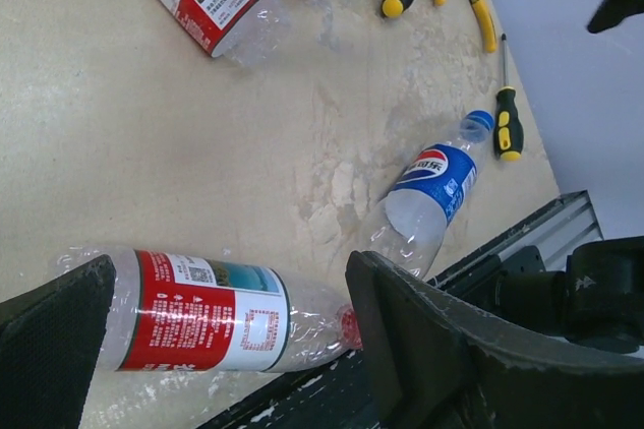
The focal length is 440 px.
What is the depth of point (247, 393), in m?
0.29
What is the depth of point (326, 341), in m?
0.27
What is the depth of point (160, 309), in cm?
21.0
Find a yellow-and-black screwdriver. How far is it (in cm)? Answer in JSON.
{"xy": [508, 141], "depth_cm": 51.3}
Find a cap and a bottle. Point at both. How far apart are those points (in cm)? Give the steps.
Cap: at (478, 116), depth ≈ 45.4 cm
Bottle: at (403, 226), depth ≈ 33.9 cm
Offset in the image plane ≈ 15.6 cm
Depth offset = 45.4 - 33.9 = 11.5 cm
Total distance = √(offset in the image plane² + depth offset²) = √(15.6² + 11.5²) = 19.4 cm
